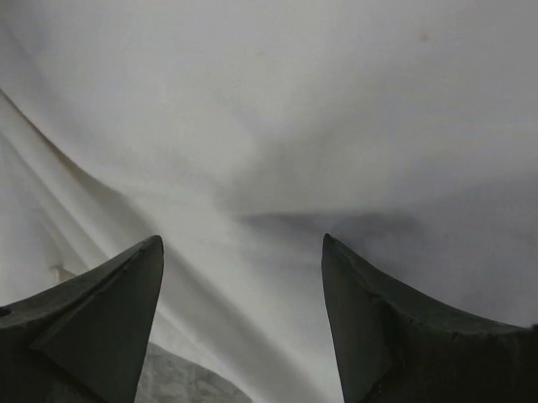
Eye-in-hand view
Distance from the jaw tips to the cloth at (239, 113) along the approach axis, in centimetres? Roughly is fine. -> 5 centimeters.
